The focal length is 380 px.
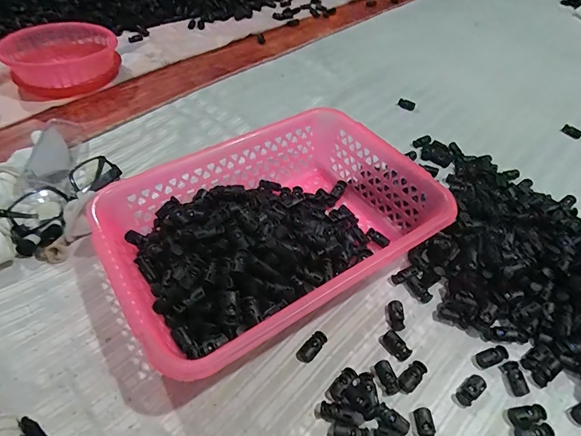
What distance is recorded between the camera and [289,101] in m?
0.617

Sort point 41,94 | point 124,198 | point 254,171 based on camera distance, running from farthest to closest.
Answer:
point 41,94 → point 254,171 → point 124,198

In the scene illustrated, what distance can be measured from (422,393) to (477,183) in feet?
0.907

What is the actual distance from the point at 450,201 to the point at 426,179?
0.036 meters

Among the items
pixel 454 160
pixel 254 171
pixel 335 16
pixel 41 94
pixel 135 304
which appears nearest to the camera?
pixel 135 304

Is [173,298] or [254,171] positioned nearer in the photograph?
[173,298]

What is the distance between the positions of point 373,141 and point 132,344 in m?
0.315

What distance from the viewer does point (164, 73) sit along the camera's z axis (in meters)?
0.712

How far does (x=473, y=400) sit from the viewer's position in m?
0.312

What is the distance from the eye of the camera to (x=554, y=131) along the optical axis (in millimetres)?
571

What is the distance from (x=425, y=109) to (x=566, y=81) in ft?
0.931

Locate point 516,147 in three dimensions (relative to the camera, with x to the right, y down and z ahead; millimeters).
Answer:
(320, -100, 539)

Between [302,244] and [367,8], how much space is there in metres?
0.818

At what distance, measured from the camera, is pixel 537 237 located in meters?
0.388

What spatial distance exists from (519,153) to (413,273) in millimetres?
284

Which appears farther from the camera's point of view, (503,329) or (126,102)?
(126,102)

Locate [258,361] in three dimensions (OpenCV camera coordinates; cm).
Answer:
(-2.8, 12.6, 33.2)

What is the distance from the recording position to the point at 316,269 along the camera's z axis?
0.342 metres

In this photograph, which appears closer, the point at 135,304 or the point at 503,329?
the point at 135,304

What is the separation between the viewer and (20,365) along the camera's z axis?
12.70 inches

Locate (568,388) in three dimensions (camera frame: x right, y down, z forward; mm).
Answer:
(235, 145, 322)

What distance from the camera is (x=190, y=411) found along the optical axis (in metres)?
0.305

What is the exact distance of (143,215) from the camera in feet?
1.301
